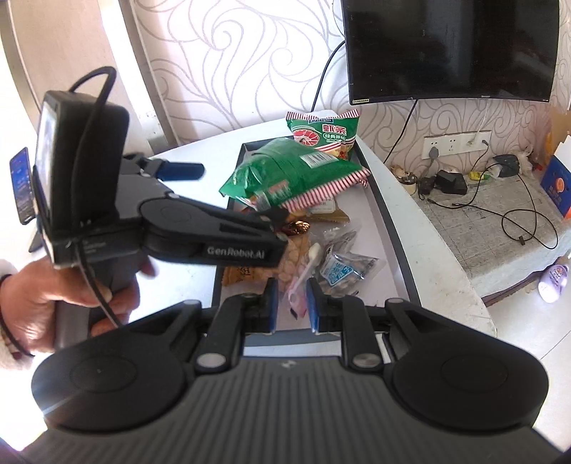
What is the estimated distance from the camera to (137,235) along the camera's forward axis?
11.9 centimetres

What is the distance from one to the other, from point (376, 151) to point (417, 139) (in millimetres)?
154

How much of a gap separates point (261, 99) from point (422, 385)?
67.1 centimetres

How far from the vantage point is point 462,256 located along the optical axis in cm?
65.0

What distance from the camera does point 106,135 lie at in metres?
0.082

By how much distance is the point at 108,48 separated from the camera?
15.37 inches

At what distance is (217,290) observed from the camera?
8.96 inches

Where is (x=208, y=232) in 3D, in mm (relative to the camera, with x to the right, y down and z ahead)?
(-42, 6, 134)

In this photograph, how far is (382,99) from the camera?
573 mm

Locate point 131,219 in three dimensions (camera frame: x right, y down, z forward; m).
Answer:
(-0.078, 0.000, 0.114)

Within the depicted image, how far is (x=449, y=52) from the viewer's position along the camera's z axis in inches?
19.05

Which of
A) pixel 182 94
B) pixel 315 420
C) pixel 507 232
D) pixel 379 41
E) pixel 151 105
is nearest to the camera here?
pixel 315 420

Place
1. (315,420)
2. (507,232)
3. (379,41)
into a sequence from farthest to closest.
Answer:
(507,232)
(379,41)
(315,420)

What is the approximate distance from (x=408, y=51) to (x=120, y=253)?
666 millimetres

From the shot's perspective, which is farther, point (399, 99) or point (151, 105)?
point (399, 99)

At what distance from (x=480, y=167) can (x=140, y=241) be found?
45.97 inches

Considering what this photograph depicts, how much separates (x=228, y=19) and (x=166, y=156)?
344 millimetres

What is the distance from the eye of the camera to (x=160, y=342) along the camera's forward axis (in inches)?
2.30

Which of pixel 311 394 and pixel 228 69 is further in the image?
pixel 228 69

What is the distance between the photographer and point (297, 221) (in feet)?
0.931

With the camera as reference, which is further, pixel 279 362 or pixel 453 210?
pixel 453 210

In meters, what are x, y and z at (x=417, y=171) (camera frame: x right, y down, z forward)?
(0.452, -0.175, 0.851)

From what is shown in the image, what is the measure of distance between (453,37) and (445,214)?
55.2 cm
